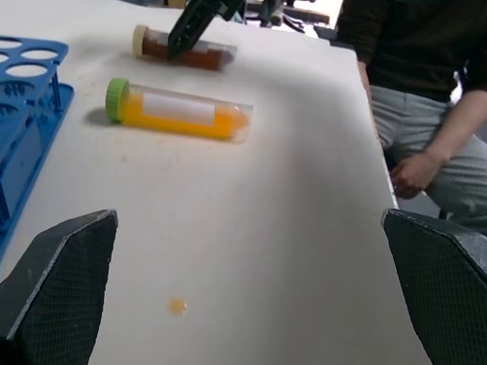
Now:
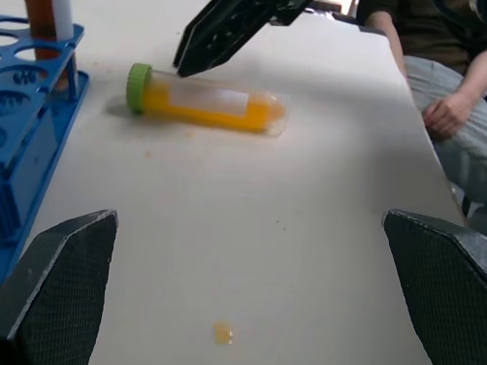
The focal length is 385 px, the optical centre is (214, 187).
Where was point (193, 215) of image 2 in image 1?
[160, 210]
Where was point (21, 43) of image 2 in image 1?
[11, 60]
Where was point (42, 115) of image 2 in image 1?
[29, 123]
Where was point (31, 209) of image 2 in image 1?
[19, 203]
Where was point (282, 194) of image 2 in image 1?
[240, 193]
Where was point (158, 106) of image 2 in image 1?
[134, 116]
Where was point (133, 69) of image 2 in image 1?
[111, 83]
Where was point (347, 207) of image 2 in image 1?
[297, 203]
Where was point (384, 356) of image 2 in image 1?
[311, 322]
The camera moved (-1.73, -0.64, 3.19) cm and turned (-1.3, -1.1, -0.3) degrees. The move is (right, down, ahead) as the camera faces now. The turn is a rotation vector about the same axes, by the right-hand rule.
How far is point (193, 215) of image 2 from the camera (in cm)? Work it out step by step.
In image 1: (160, 210)
Lens distortion: small
With the camera's turn undone = (160, 210) rotated by (1.3, 1.1, 0.3) degrees = (167, 201)
Shift in x = 167 - 193 = -26 px
Pixels from centre = 167 - 214 = -47 px
Depth = (focal length * move right - pixels from centre * move ahead) / shift = (385 * (-1.73) - (-47) * 3.19) / (-26) = (-666.05 - (-149.93)) / (-26) = -516.12 / (-26) = 19.9 cm
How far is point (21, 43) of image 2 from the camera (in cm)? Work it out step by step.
In image 1: (11, 60)
Lens distortion: small
With the camera's turn undone = (11, 60) rotated by (1.3, 1.1, 0.3) degrees = (20, 51)
Shift in y = 51 - 43 = 8 px, too small to triangulate
Estimated depth: about 24.8 cm
